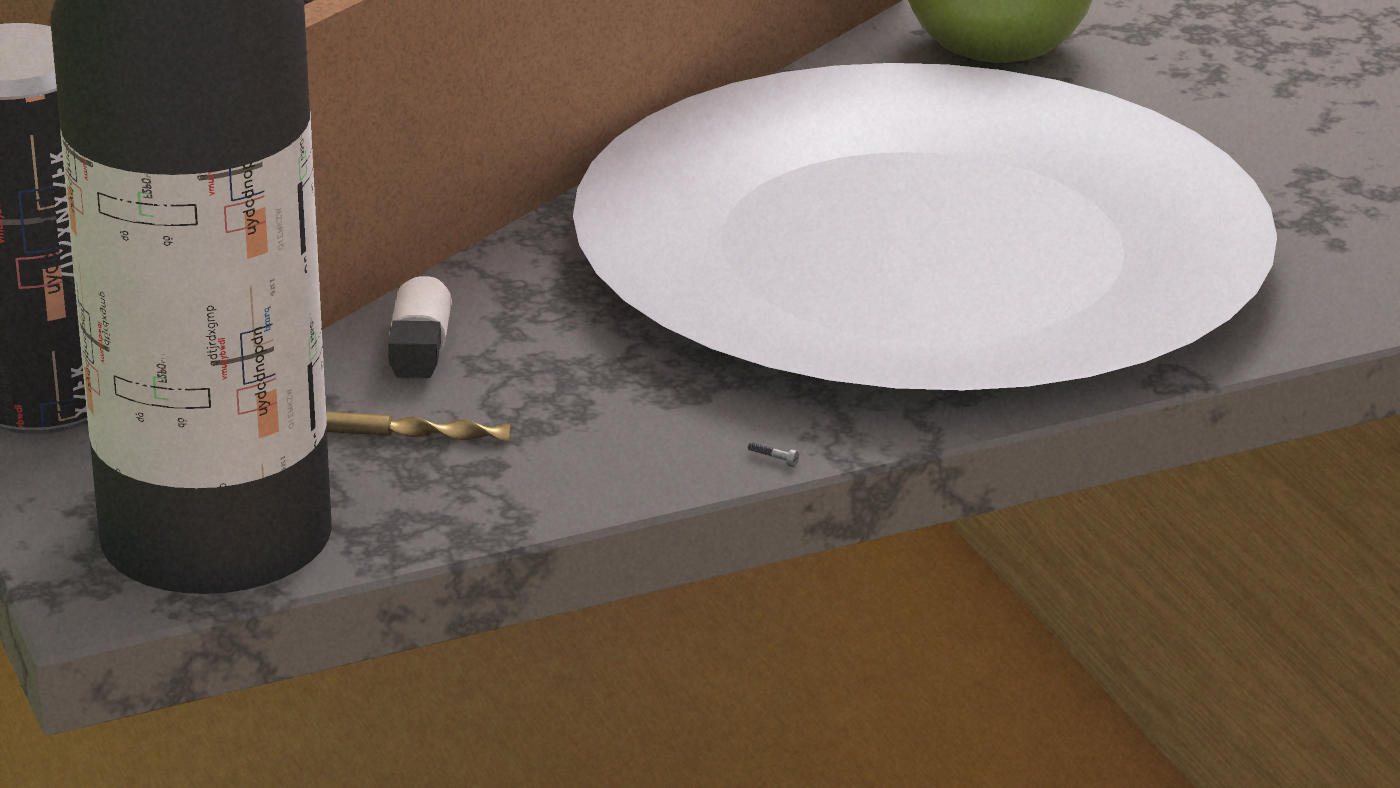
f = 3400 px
How much distance separates the camera from the plug at <418, 327>? No need to be exact. 1.2 metres
How much distance separates the camera from the bolt at <776, 453>? No need to be exact. 1.2 metres
How much distance separates the camera from point <1037, 30>? No need to be exact. 1.4 metres
